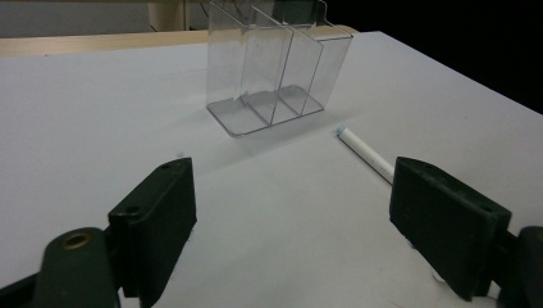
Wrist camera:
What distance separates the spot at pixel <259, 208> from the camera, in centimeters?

20.6 cm.

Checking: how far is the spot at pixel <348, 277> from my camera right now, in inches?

7.0 in.

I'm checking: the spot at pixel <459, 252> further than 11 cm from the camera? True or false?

False.

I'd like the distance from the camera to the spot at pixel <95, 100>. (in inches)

10.2 in.

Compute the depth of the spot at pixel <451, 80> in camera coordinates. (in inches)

18.8 in.

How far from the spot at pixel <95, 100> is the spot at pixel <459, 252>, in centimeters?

29.6 cm.

